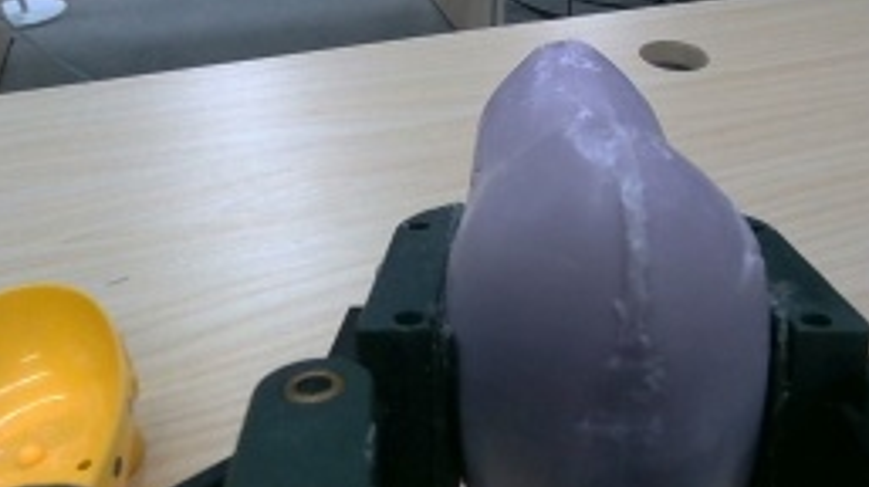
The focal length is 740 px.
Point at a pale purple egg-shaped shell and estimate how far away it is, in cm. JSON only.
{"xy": [600, 282], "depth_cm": 6.5}
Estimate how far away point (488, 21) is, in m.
2.065
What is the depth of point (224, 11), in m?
2.449
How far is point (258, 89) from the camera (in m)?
0.478
